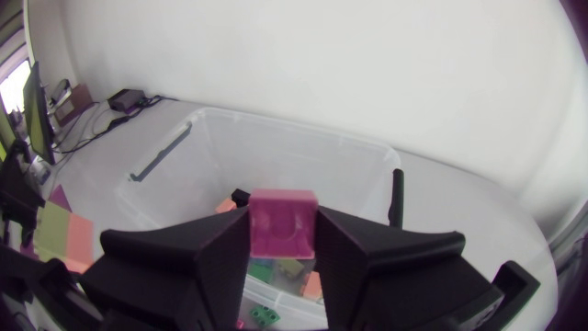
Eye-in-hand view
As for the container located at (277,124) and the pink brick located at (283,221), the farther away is the container.
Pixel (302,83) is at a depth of 0.496 m.
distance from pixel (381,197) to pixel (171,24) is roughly 0.741 m
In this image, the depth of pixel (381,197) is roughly 0.198 m.
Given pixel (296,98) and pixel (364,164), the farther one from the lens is pixel (296,98).
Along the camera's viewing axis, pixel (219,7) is 0.431 m out.
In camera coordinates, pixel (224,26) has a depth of 0.465 m.
